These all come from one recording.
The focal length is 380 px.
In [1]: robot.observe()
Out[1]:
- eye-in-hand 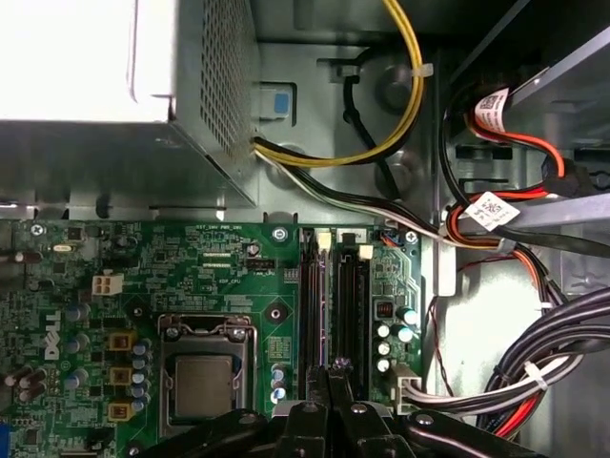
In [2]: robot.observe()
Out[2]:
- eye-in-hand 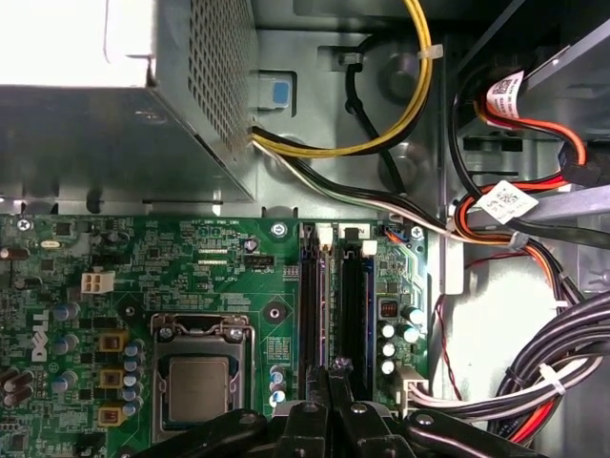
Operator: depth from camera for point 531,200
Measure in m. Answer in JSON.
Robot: {"result_m": 0.119}
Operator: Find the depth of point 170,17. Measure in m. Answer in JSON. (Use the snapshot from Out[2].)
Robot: {"result_m": 0.065}
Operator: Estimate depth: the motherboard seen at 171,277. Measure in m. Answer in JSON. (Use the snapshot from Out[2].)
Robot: {"result_m": 0.197}
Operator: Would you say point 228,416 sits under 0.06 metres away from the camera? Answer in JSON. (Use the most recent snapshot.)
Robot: {"result": false}
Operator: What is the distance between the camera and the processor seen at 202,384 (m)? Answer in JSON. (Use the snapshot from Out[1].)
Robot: {"result_m": 0.199}
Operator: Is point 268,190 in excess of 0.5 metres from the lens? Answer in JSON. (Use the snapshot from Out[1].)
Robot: {"result": false}
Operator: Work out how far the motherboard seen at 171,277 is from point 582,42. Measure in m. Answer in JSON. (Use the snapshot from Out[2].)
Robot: {"result_m": 0.194}
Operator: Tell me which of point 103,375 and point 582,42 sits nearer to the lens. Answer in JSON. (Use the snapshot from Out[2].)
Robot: {"result": "point 582,42"}
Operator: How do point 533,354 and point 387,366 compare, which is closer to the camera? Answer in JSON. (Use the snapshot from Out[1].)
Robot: {"result": "point 533,354"}
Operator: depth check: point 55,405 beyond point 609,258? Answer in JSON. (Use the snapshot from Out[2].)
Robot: {"result": true}
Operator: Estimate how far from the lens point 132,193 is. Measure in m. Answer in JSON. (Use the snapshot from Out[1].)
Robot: {"result_m": 0.166}
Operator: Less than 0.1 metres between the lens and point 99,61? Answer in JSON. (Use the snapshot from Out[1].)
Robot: {"result": true}
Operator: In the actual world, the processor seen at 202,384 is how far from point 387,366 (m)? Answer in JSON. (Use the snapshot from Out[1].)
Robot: {"result_m": 0.098}
